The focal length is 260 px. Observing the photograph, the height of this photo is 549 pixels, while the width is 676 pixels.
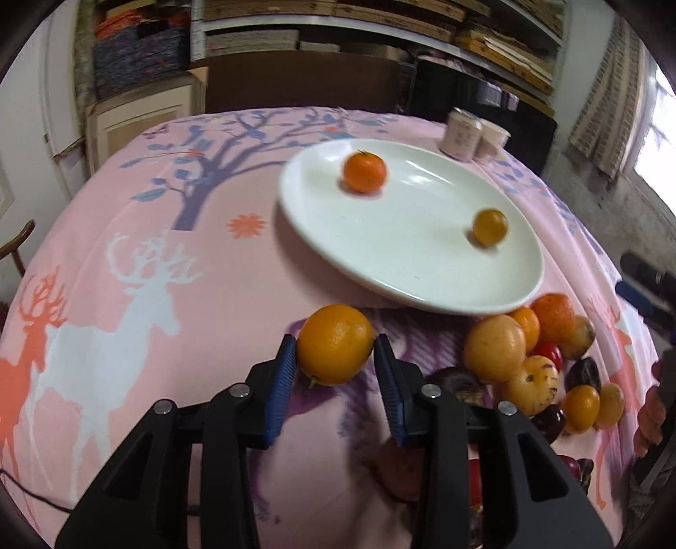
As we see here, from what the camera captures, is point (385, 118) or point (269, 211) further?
point (385, 118)

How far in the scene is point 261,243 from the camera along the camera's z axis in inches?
7.82

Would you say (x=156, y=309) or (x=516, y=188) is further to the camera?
(x=516, y=188)

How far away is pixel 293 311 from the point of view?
0.17 m

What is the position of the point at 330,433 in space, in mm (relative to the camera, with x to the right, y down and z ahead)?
(-2, 81, 118)

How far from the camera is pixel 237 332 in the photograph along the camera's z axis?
0.15m

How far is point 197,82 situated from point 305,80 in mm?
449

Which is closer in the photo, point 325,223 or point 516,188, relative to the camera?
point 325,223

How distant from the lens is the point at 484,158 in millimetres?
402

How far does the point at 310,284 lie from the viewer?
17.9cm

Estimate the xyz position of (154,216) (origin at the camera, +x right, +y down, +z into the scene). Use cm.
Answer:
(-17.8, -6.1, 20.7)

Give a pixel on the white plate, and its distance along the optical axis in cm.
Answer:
[406, 270], 18.7 cm

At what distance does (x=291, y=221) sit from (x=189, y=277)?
8.7 cm

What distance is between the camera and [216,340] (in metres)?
0.14

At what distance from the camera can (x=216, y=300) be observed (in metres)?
0.16

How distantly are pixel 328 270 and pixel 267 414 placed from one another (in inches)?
5.16

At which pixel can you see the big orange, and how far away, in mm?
(336, 344), 107 mm

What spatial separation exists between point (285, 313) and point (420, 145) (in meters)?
0.41

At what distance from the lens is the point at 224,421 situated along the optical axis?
2.38 inches
